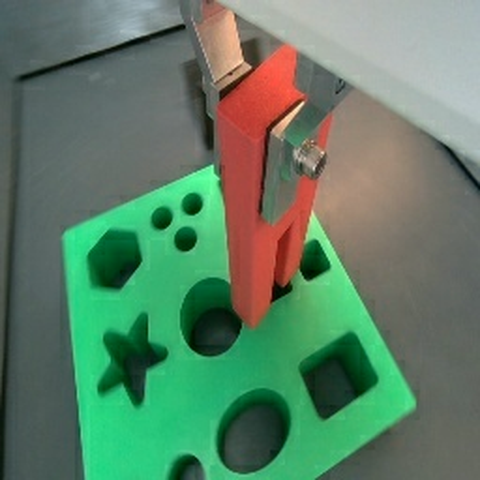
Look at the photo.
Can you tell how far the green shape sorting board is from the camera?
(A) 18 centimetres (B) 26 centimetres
B
